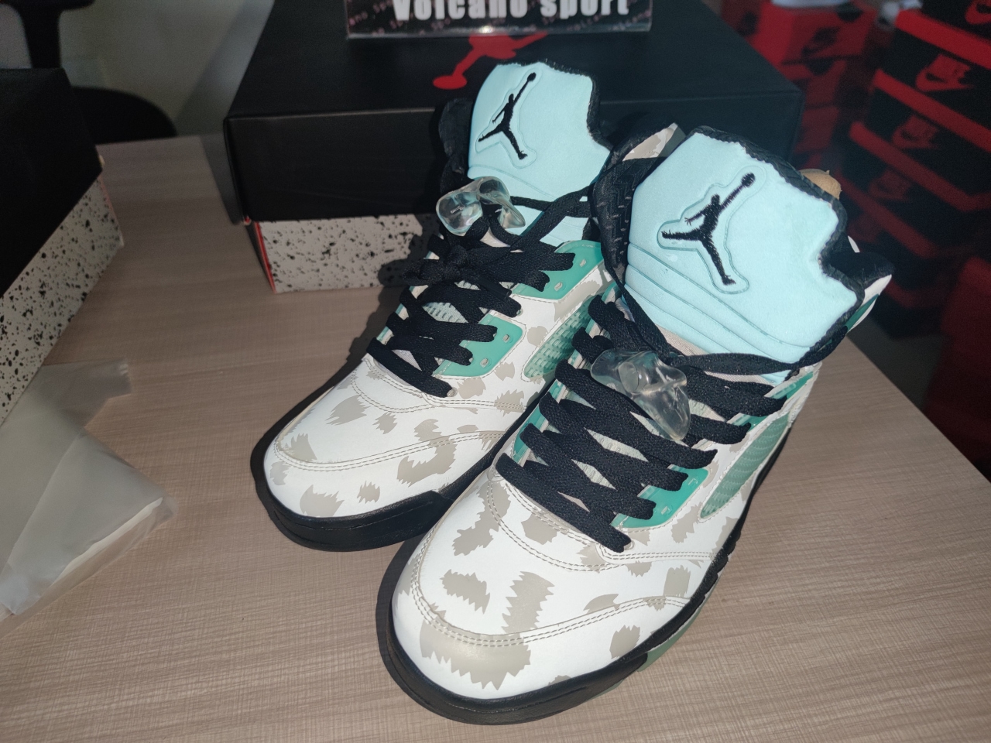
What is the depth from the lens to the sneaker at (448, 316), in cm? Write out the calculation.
Opposite edges: (583, 73), (319, 549)
Real size parallel to the image plane: about 28.8 cm
Apparent size = sqrt((583 - 319)^2 + (549 - 73)^2) = 544 px
Focal length: about 690 px
Depth = focal length * real size / apparent size = 690 * 28.8 / 544 = 36.5 cm
